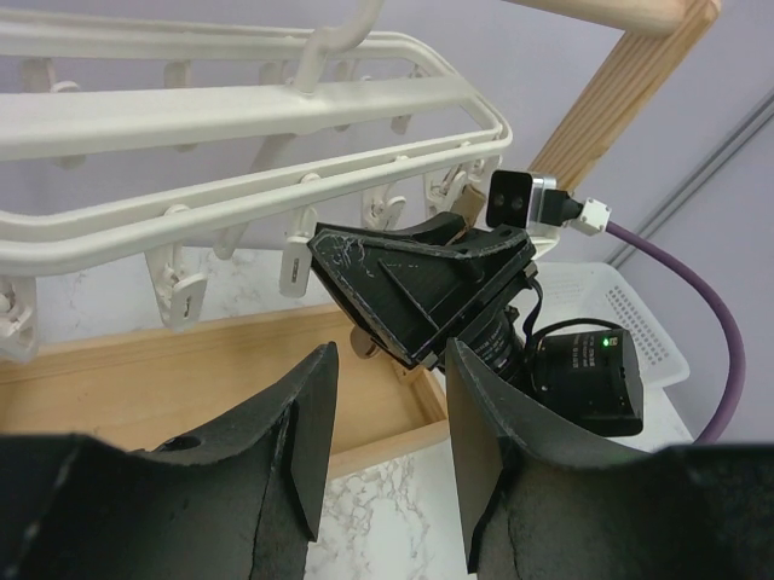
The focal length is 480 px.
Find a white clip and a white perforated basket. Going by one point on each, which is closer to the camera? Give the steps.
White clip: pixel (178, 290), depth: about 19.1 cm
White perforated basket: pixel (578, 290), depth: about 97.2 cm
Compare the depths: 19.1 < 97.2
Closer: white clip
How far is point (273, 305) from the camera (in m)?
0.748
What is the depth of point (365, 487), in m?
0.619
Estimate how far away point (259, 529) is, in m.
0.067
